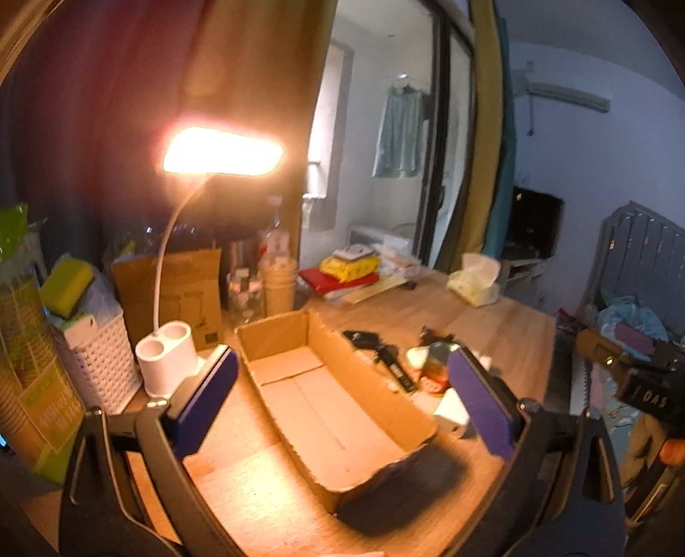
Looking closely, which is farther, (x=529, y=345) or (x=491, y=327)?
(x=491, y=327)

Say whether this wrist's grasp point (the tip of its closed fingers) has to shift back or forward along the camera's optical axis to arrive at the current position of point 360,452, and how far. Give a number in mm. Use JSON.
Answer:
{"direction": "forward", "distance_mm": 108}

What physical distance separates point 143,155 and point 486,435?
18.90 inches

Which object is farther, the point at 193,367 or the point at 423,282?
the point at 423,282

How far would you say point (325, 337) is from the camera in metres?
0.366

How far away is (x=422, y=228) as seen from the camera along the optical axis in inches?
49.99

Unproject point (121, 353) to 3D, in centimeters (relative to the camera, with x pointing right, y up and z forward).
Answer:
(-27.1, -9.5, 23.0)

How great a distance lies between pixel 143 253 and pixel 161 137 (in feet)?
0.604

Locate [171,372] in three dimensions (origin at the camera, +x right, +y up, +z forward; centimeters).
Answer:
(-21.0, -11.9, 26.2)

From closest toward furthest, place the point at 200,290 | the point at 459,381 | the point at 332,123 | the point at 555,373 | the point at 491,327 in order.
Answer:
the point at 459,381 → the point at 200,290 → the point at 491,327 → the point at 555,373 → the point at 332,123

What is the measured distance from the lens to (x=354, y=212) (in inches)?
106.43

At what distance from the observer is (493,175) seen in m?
1.036

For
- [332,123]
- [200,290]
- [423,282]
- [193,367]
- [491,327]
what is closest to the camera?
[193,367]

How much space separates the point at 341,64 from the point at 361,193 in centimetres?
140.4

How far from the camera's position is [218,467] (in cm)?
19.6

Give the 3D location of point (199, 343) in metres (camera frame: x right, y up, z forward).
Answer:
(-0.224, -0.108, 0.366)

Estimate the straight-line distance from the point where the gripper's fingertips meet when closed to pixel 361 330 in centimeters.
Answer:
36.3

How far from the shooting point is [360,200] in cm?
268.8

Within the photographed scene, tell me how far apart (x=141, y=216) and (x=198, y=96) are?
0.221m

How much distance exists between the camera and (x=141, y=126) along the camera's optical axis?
0.829 feet

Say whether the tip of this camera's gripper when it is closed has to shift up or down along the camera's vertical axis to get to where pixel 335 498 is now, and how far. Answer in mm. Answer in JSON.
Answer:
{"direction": "down", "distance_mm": 138}

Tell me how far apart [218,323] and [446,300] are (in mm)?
525

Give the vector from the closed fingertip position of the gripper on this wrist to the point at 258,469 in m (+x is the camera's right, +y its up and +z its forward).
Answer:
(-0.084, -0.164, 0.076)

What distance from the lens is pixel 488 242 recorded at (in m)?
1.117

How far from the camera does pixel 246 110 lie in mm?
402

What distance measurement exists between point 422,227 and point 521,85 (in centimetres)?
182.2
